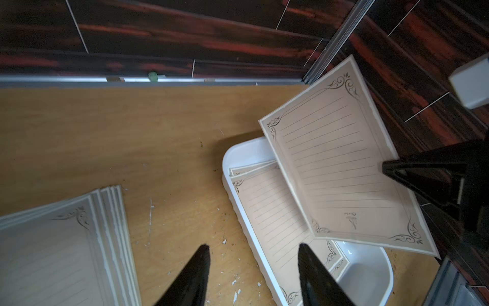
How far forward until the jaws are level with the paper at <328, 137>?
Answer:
Approx. 0.163 meters.
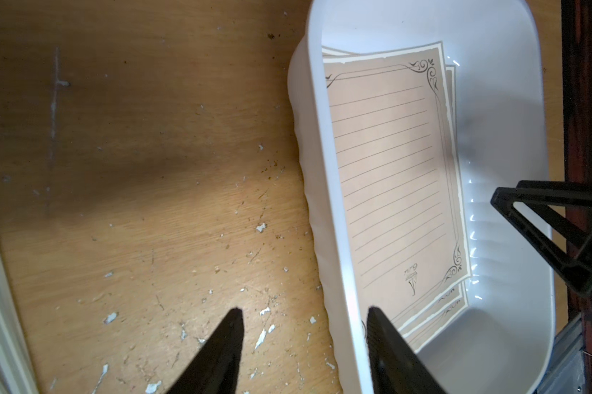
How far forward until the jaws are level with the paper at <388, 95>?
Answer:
Approx. 0.172 meters.
